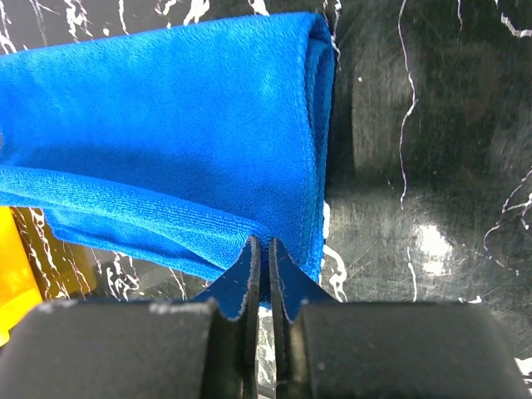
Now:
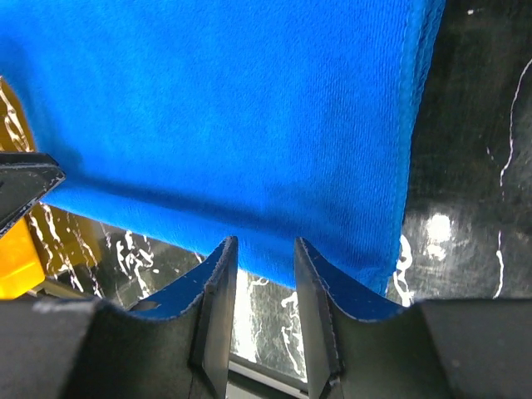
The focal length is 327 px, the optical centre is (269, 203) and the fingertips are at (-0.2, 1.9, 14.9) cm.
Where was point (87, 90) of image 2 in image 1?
[71, 128]
